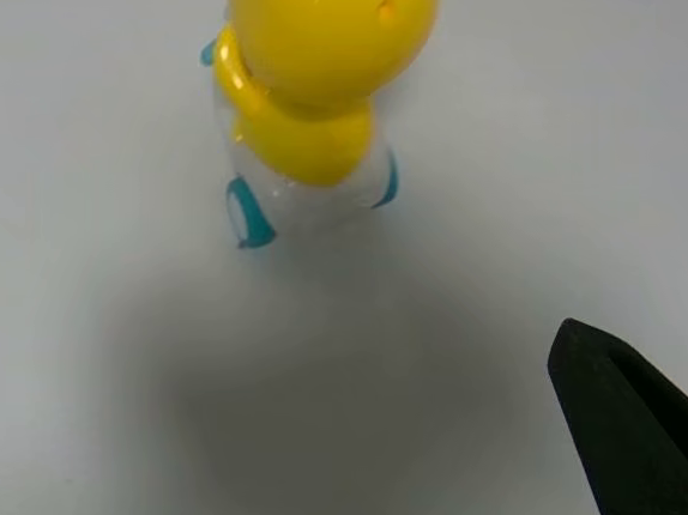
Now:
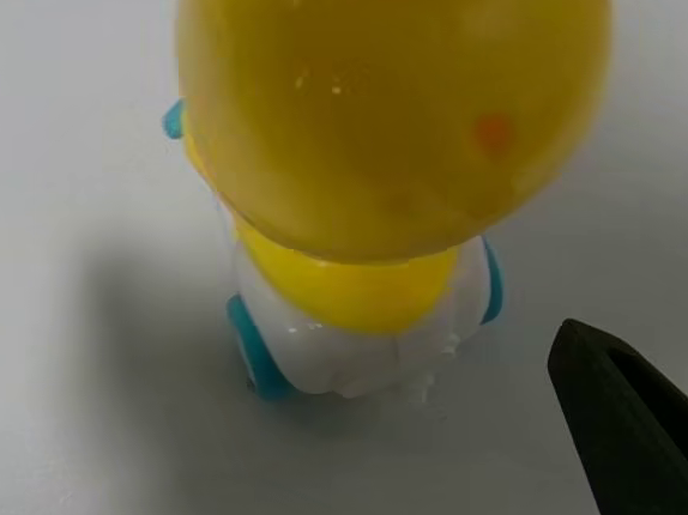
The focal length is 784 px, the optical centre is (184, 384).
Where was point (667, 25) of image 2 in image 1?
[476, 48]
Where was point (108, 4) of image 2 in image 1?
[124, 14]
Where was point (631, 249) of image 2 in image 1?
[459, 178]
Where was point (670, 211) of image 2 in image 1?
[482, 156]
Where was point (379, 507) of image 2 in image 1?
[307, 332]
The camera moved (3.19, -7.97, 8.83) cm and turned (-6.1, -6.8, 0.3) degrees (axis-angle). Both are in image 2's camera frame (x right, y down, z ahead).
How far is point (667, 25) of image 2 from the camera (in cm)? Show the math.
Same point in image 1: (476, 48)
Lens distortion: small
With the camera's turn undone = (476, 48) rotated by (6.1, 6.8, -0.3) degrees = (606, -81)
Shift in y = -81 - 25 = -106 px
Pixels from centre = -81 - 384 = -465 px
Depth = (focal length · move down - pixels from centre · move ahead) / shift = (784 · (-7.97) - (-465) · 8.83) / (-106) = (-6248.48 - (-4105.95)) / (-106) = -2142.53 / (-106) = 20.2 cm
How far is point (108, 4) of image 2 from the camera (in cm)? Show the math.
Same point in image 1: (124, 14)
Lens distortion: small
With the camera's turn undone = (124, 14) rotated by (6.1, 6.8, -0.3) degrees = (214, -93)
Shift in x = 214 - 108 = 106 px
Pixels from centre = 214 - 184 = 30 px
Depth = (focal length · move right - pixels from centre · move ahead) / shift = (784 · 3.19 - 30 · 8.83) / 106 = (2500.96 - 264.9) / 106 = 2236.06 / 106 = 21.1 cm
